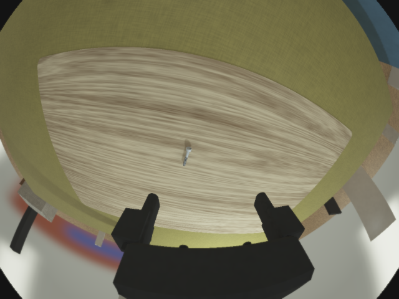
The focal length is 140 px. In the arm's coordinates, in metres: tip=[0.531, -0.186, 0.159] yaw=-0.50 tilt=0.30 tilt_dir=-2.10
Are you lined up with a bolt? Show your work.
Bolt: pixel (187, 154)
Where the gripper would land: (205, 145)
Offset right in the picture ≈ -0.025 m
Offset up in the picture ≈ -0.014 m
Picture right, in the arm's axes = (cos(yaw), sin(yaw)) = (cos(-0.50), sin(-0.50)) = (0.878, -0.479)
Picture up, in the arm's axes = (-sin(yaw), cos(yaw)) = (0.479, 0.878)
Move = offset right × picture right + offset up × picture up = -0.025 × (0.878, -0.479) + (-0.014) × (0.479, 0.878) = (-0.029, 0.000) m
Goal = tip + move = (0.531, -0.186) + (-0.029, 0.000) = (0.502, -0.186) m
Length of the move = √((-0.029)² + 0.000²) = 0.029 m
Lined up (within 0.02 m)? 0.029 ≥ 0.02, so no
